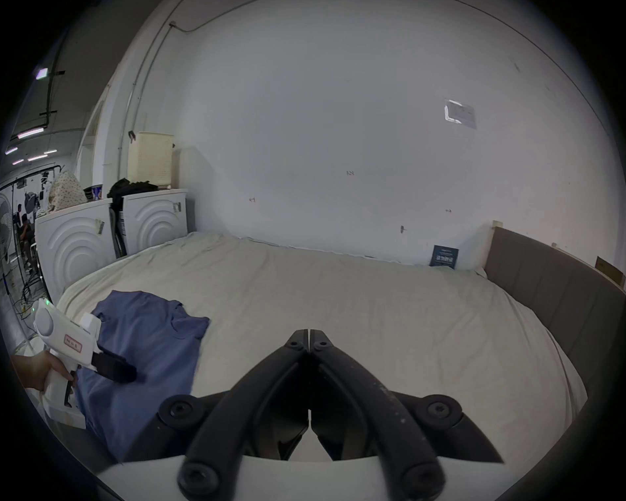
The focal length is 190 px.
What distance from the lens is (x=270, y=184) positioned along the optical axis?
1.125 metres

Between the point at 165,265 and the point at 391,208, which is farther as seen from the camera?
the point at 391,208

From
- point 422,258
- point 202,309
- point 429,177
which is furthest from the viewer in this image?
point 422,258

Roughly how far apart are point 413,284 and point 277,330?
57.0 centimetres

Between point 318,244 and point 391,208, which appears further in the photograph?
point 318,244

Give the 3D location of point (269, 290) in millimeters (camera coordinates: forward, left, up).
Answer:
(589, 141, -131)

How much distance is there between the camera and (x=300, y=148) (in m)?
1.012

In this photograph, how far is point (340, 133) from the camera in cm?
92.7

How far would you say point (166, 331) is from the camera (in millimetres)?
344

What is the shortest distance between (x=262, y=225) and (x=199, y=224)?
650 mm

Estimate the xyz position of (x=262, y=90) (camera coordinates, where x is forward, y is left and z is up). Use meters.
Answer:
(0.950, 0.350, 1.101)

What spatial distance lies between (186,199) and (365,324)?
1672 millimetres

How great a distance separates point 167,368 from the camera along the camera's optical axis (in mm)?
253

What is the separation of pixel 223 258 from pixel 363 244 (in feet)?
2.496

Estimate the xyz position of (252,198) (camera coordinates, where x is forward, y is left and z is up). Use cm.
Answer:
(118.6, 40.4, 35.1)

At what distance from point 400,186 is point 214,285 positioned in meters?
1.014

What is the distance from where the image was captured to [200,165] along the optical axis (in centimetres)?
124.0

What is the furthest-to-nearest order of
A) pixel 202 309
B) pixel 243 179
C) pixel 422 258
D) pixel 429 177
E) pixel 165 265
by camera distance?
pixel 243 179, pixel 422 258, pixel 429 177, pixel 165 265, pixel 202 309

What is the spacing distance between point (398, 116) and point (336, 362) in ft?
3.909

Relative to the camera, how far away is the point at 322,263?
867 mm

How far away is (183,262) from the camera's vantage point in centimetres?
71.2

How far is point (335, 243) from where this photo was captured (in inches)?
43.85

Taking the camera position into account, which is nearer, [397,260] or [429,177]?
[429,177]
